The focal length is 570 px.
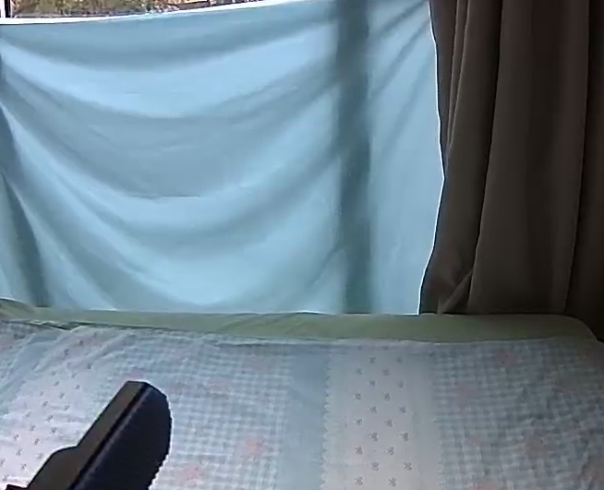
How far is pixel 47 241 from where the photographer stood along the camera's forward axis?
1.44 m

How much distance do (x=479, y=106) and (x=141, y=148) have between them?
0.78 metres

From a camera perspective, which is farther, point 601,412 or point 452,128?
point 452,128

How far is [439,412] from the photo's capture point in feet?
2.87

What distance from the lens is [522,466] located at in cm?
74.6

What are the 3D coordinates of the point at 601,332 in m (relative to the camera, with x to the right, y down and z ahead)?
(0.631, 0.194, 1.074)

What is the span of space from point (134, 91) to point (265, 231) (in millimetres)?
450

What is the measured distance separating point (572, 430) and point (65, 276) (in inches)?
51.24

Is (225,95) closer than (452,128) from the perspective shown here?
No

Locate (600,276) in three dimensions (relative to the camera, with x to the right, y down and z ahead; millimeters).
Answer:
(616, 70, 1057)

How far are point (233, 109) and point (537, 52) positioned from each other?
656 mm

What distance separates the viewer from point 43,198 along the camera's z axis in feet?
4.53

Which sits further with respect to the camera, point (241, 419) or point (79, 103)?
point (79, 103)

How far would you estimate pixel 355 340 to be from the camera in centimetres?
106.4

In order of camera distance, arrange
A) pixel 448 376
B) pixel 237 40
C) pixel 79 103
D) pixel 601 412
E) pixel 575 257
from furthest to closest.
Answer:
pixel 79 103 > pixel 237 40 > pixel 575 257 > pixel 448 376 > pixel 601 412

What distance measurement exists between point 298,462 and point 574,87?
77.8 centimetres

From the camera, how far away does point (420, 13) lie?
106.7cm

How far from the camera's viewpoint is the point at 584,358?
0.94 m

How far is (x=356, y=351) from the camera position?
103.2cm

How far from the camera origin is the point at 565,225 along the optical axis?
100.5 cm

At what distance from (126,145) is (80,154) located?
0.14 metres

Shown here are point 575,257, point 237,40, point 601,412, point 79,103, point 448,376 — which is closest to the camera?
point 601,412

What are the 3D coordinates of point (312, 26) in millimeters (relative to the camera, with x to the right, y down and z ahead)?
(11, -452, 1115)
